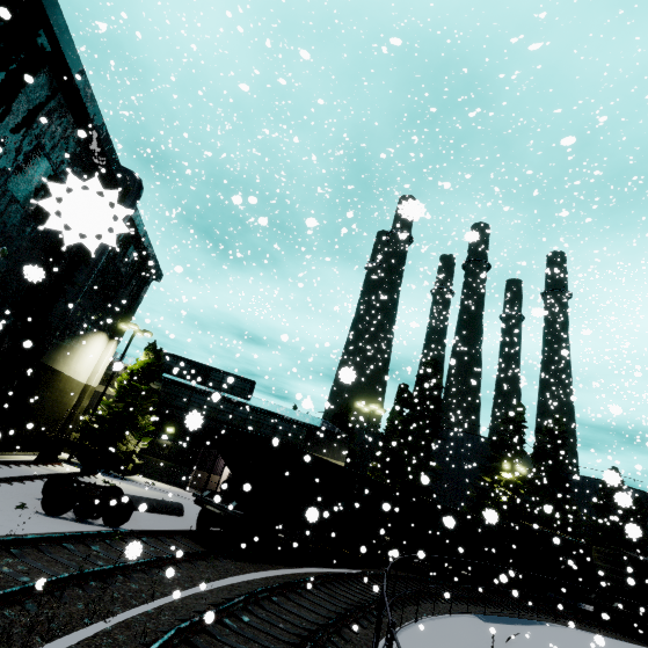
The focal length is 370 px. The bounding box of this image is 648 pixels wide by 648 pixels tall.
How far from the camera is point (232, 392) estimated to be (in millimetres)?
35831

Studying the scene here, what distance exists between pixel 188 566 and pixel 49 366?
16.9 meters

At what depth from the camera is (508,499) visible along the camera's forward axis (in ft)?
122

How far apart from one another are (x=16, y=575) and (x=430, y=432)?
39.7m

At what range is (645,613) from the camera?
27.0 metres

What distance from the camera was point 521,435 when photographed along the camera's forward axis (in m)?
38.9

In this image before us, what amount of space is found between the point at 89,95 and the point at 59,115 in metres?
1.60

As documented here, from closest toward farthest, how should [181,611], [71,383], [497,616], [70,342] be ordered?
[181,611], [497,616], [70,342], [71,383]

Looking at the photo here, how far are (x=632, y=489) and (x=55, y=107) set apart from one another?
67.3 meters

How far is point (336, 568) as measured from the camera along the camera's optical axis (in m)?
18.7

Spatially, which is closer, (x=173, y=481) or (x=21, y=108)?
(x=21, y=108)

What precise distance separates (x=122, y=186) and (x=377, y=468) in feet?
102

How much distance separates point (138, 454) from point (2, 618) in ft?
86.2

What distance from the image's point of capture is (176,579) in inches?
401

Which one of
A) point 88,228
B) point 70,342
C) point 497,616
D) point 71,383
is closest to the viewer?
point 88,228

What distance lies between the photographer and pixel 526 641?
15812 millimetres

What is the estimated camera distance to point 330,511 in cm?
1857

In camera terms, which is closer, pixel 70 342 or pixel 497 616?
pixel 497 616

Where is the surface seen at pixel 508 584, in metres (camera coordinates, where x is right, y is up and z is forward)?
(15.54, -22.04, 33.28)

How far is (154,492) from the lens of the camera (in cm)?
2393

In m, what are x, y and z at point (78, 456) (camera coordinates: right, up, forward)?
(-16.64, -8.89, 24.78)

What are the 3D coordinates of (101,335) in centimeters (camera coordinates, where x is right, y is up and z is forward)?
(-1660, -83, 2695)
